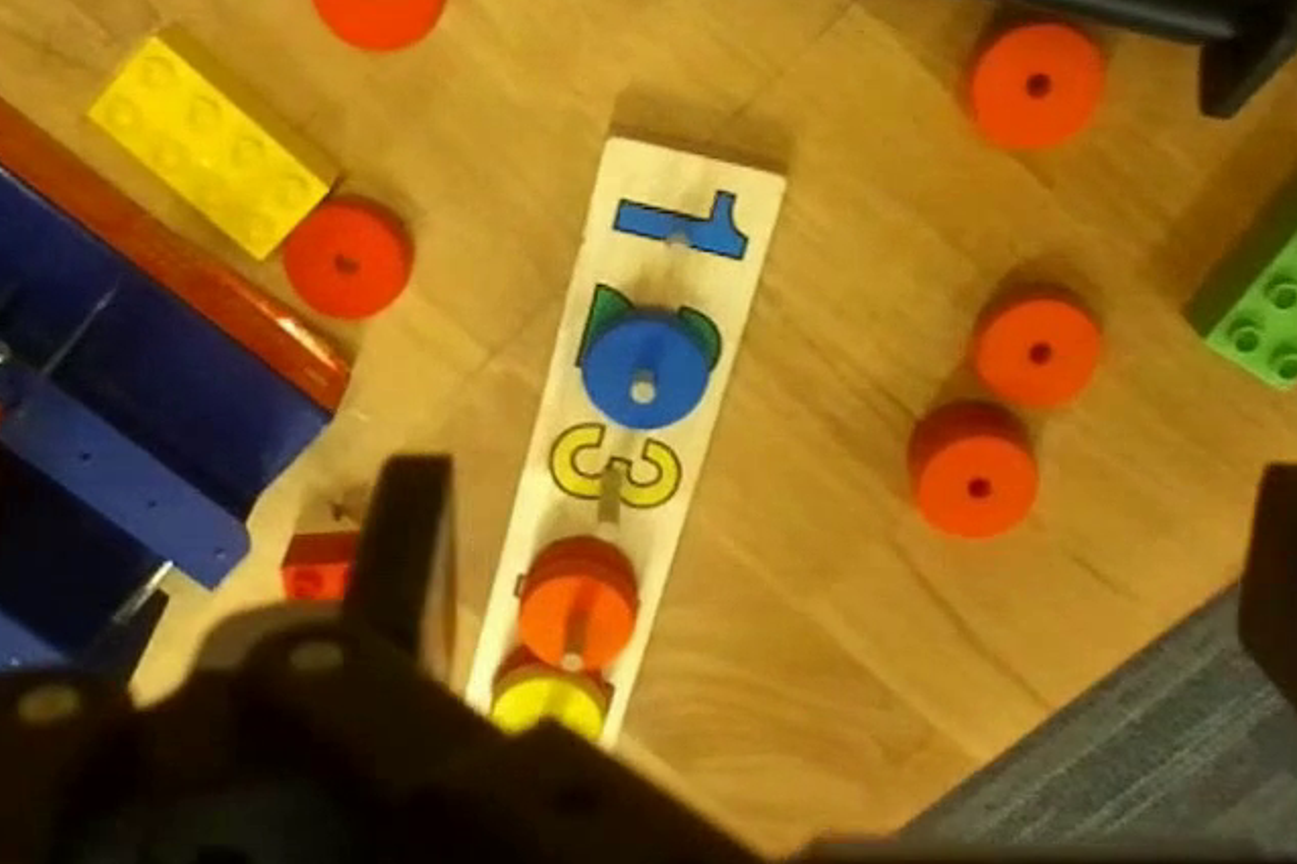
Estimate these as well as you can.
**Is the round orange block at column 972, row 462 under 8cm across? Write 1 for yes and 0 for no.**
1

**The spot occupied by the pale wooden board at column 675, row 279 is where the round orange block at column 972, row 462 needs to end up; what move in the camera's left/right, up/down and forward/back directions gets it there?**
left: 9.0cm, up: 5.5cm and back: 1.1cm

